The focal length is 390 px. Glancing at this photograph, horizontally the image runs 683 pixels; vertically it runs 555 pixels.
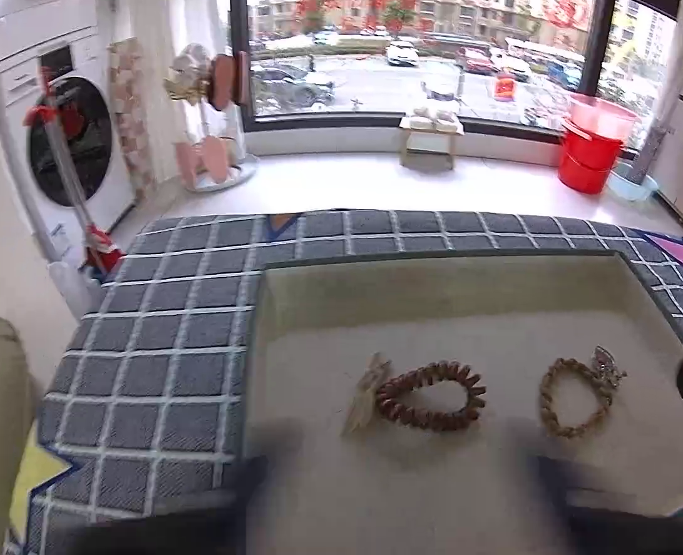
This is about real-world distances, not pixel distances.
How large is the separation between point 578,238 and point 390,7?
1.694 m

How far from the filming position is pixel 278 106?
185.0 cm

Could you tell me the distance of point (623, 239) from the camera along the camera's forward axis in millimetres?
335

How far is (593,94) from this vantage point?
4.990 feet

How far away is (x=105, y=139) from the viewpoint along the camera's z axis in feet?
4.382

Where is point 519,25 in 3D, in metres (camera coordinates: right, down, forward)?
(0.785, -1.260, 1.439)

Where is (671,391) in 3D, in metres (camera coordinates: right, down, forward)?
(0.233, 0.075, 0.191)

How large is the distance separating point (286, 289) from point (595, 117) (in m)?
1.749

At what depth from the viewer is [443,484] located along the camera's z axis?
168 millimetres

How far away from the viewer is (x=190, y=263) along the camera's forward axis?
12.83 inches

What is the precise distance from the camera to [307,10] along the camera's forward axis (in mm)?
1519

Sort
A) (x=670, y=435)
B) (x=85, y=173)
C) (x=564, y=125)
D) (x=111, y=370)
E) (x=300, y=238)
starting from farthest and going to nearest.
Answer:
(x=564, y=125) > (x=85, y=173) > (x=300, y=238) > (x=111, y=370) > (x=670, y=435)

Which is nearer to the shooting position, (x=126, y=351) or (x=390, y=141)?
(x=126, y=351)

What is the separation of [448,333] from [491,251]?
7.2cm

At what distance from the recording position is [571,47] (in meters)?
1.440

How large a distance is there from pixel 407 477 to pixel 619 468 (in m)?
0.126

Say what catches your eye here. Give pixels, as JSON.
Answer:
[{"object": "brown coil bracelet", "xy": [431, 394]}]

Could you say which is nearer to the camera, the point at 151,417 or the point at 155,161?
the point at 151,417
